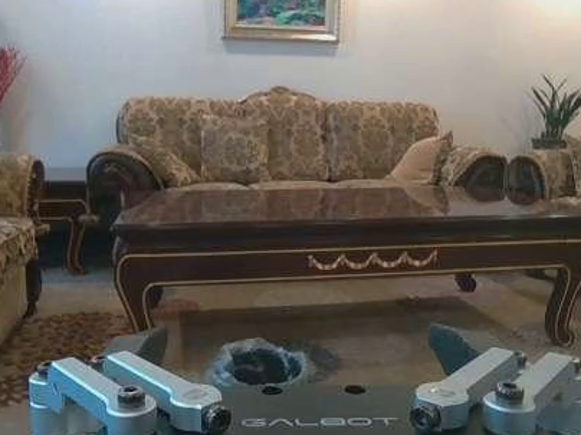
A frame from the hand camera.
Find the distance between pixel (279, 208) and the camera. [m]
2.039 metres
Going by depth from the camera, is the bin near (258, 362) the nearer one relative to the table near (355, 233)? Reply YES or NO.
YES
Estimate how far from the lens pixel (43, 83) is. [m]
3.543 metres
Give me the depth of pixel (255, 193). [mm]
2539 millimetres
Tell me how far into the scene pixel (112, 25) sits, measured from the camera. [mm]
3577 millimetres
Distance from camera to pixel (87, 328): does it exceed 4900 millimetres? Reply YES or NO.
NO
